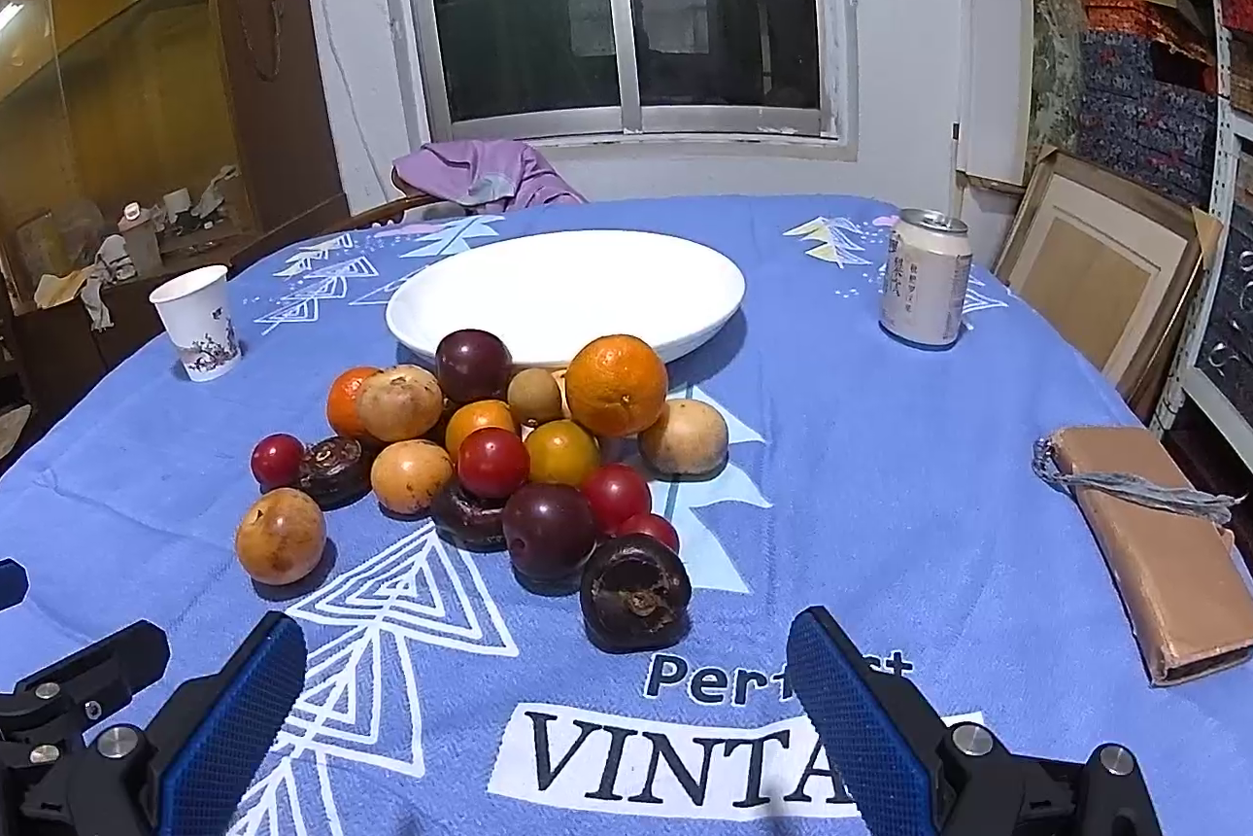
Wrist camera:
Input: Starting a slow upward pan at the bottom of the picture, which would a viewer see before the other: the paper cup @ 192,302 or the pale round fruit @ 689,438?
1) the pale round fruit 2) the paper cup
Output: 1
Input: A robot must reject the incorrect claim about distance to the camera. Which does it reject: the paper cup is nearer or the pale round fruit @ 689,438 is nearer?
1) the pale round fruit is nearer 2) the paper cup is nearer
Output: 2
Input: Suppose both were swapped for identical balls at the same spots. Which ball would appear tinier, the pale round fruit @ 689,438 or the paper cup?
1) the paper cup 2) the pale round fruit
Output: 1
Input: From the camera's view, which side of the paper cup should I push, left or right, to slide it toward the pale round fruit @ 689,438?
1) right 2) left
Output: 2
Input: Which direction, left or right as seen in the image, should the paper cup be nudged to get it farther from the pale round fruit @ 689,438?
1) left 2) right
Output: 1
